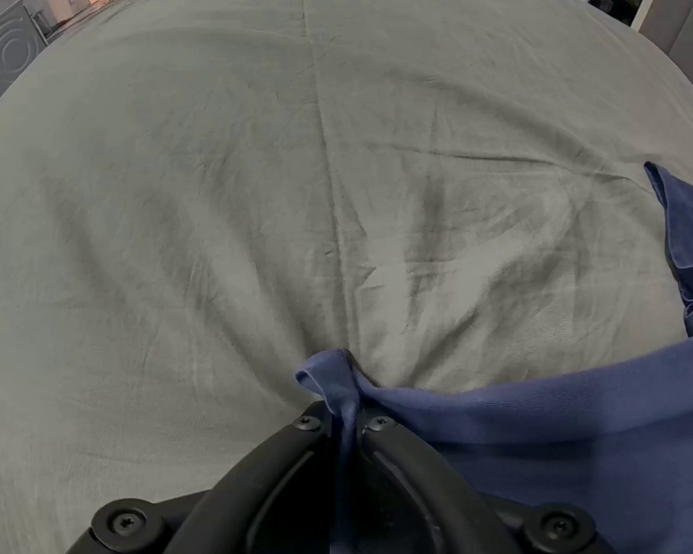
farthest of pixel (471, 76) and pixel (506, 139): pixel (471, 76)
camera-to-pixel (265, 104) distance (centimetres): 13.7
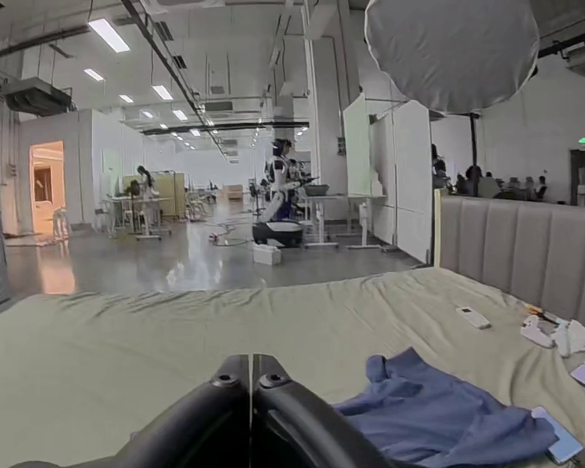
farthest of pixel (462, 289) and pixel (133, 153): pixel (133, 153)
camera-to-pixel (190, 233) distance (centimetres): 585.9
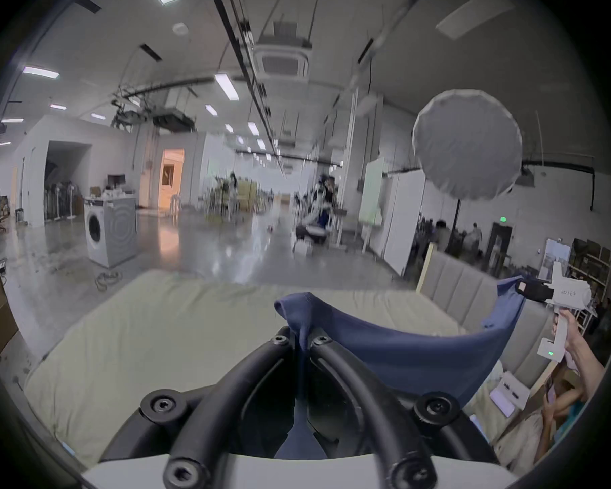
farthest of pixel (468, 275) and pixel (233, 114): pixel (233, 114)
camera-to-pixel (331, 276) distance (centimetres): 267.9
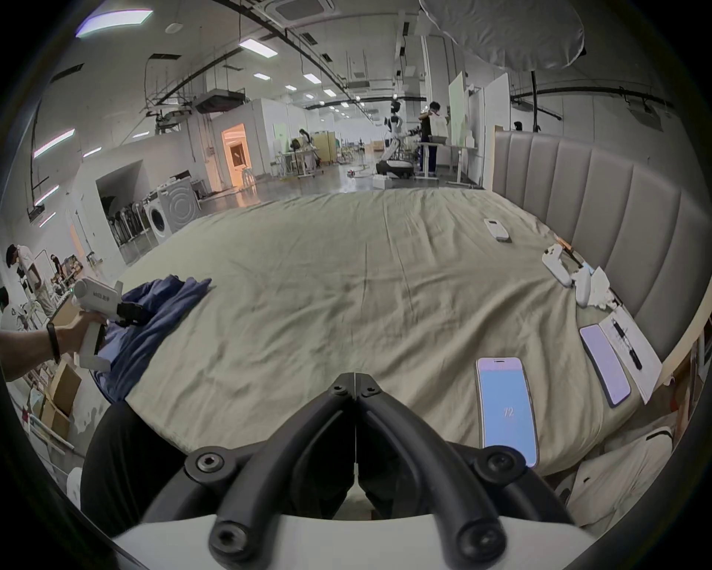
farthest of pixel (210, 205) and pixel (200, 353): pixel (210, 205)
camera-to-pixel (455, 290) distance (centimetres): 35.3
